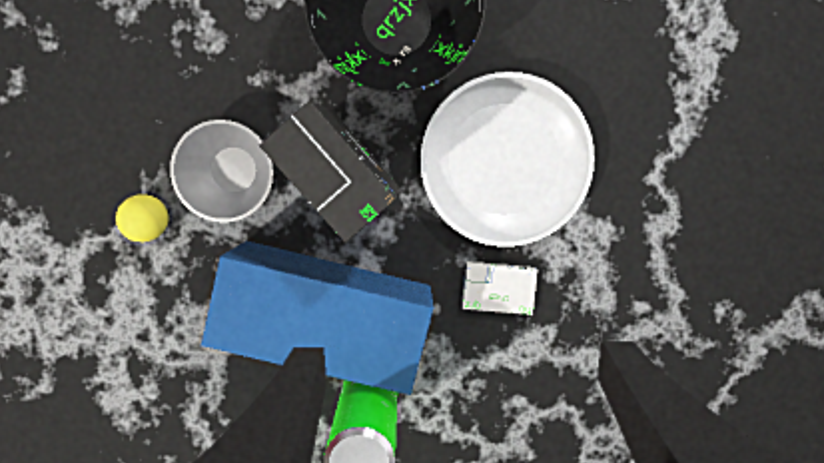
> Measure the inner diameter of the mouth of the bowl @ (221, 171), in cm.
8.2
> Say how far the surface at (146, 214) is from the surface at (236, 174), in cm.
8.4
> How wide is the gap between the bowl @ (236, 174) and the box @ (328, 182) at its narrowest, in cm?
1.6
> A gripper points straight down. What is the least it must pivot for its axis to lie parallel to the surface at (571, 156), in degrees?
59
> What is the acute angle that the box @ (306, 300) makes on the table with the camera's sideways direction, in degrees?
14
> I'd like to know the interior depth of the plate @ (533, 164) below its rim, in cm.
1.8
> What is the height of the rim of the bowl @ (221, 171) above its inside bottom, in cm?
3.4
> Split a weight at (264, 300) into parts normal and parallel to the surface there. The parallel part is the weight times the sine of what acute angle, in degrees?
0
